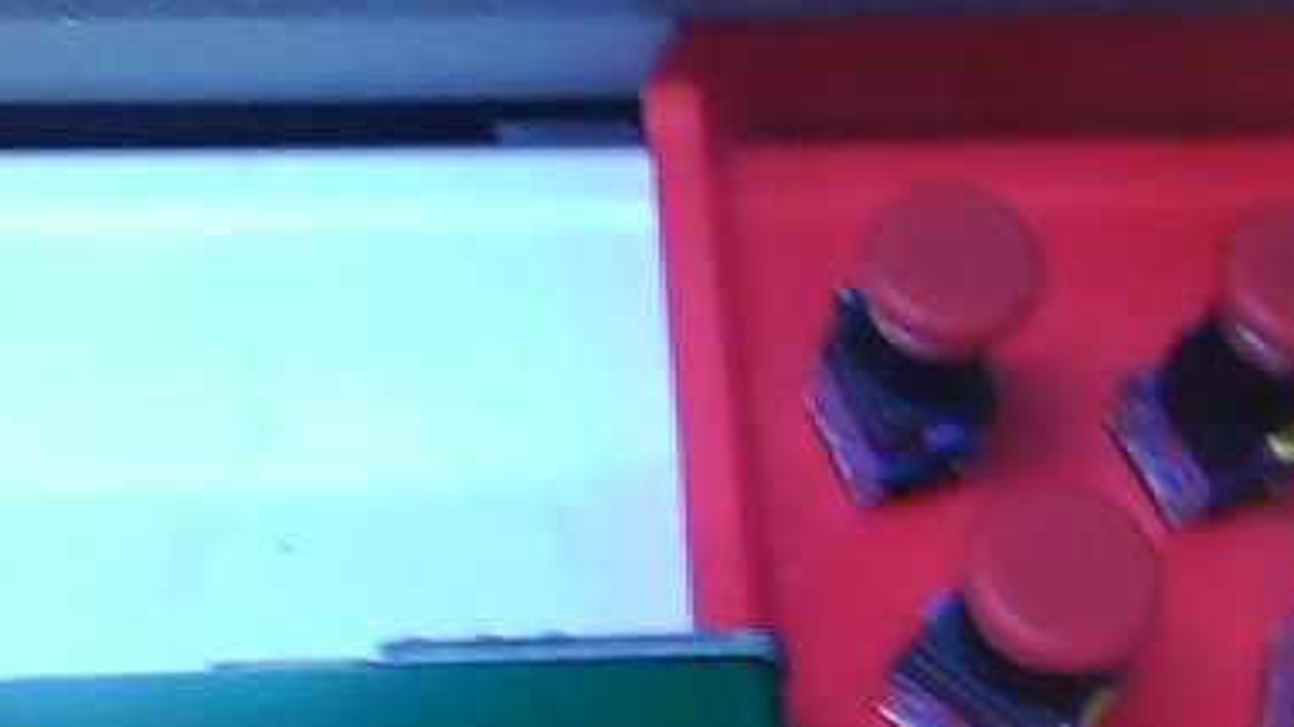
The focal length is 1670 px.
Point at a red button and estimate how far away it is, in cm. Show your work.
Pixel: (945, 256)
Opposite edges: (885, 208), (1005, 328)
Apparent size = √((1005 - 885)² + (328 - 208)²) = 170 px
True size ≈ 3.5 cm
Distance = focal length × true size / apparent size = 1670 × 3.5 / 170 = 34.4 cm
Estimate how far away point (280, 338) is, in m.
0.43
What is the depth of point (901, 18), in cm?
40.5
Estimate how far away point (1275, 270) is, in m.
0.34
